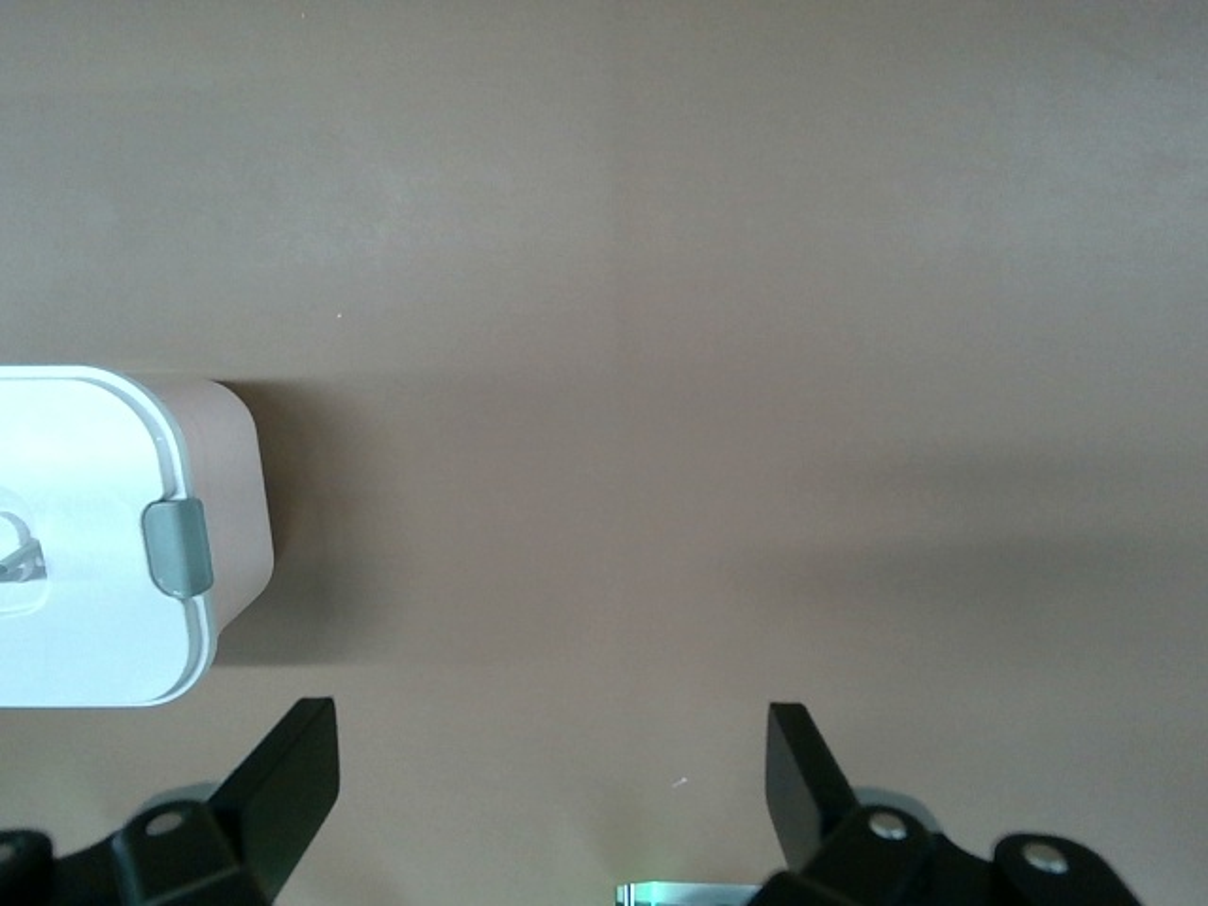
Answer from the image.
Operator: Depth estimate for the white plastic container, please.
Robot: Around 18 inches.
